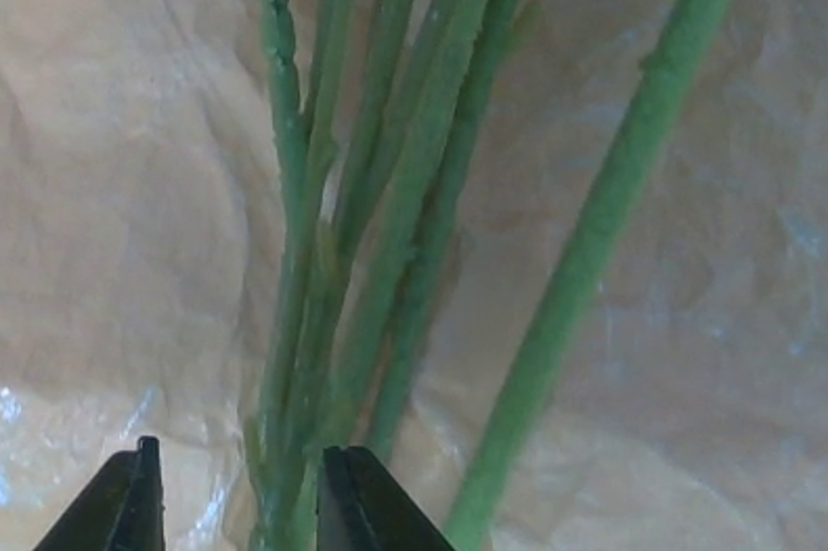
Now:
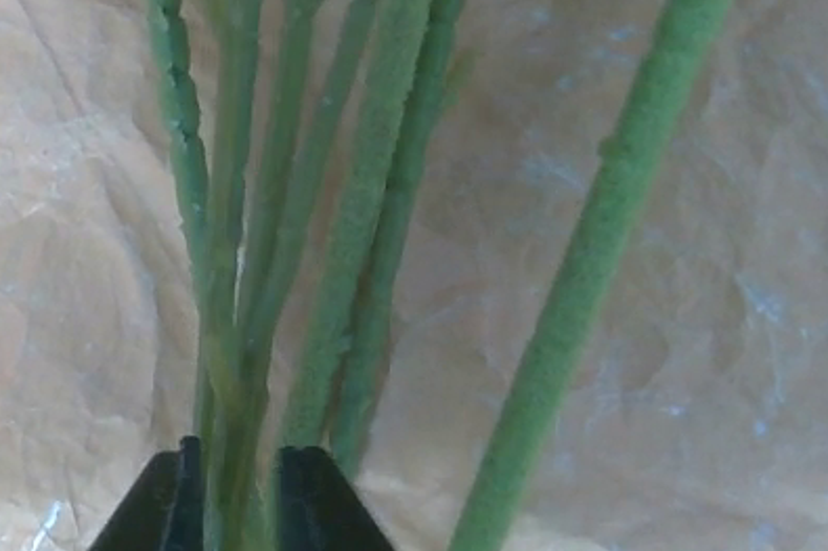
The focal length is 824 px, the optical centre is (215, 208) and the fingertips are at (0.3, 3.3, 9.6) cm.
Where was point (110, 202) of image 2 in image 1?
[208, 126]
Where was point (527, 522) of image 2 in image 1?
[578, 423]
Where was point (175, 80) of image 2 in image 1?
[276, 10]
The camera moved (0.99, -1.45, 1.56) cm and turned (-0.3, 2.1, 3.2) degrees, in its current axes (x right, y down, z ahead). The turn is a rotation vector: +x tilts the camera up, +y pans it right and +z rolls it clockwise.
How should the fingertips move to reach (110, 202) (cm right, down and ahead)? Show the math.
Match in image 1: (208, 126)
Lens distortion: small
With the camera's turn undone = (208, 126) rotated by (0.3, -2.1, -3.2) degrees = (173, 123)
Disparity in y = 123 - 202 = -79 px
Pixels from centre = 123 - 208 = -85 px
Depth = (focal length * move down - pixels from centre * move ahead) / disparity = (824 * (-1.45) - (-85) * 1.56) / (-79) = (-1194.8 - (-132.6)) / (-79) = -1062.2 / (-79) = 13.4 cm
Right of the camera = (x - centre x) * depth / focal length = (110 - 215) * 13.4 / 824 = -1.7 cm
Down from the camera = (y - centre y) * depth / focal length = (202 - 208) * 13.4 / 824 = -0.1 cm
Offset = (right, down, depth) - fingertips = (-1.7, -0.1, 13.4) - (0.3, 3.3, 9.6) = (-2.0, -3.4, 3.8) cm
Between the fingers? no
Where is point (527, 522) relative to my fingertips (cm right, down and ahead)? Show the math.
Match in image 1: (578, 423)
Lens distortion: small
With the camera's turn undone = (578, 423) rotated by (0.3, -2.1, -3.2) degrees = (553, 396)
Disparity in y = 396 - 522 = -126 px
Pixels from centre = 396 - 208 = 188 px
Depth = (focal length * move down - pixels from centre * move ahead) / disparity = (824 * (-1.45) - 188 * 1.56) / (-126) = (-1194.8 - 293.28) / (-126) = -1488.08 / (-126) = 11.8 cm
Right of the camera = (x - centre x) * depth / focal length = (527 - 215) * 11.8 / 824 = 4.5 cm
Down from the camera = (y - centre y) * depth / focal length = (522 - 208) * 11.8 / 824 = 4.5 cm
Offset = (right, down, depth) - fingertips = (4.5, 4.5, 11.8) - (0.3, 3.3, 9.6) = (4.2, 1.2, 2.2) cm
Between the fingers? no
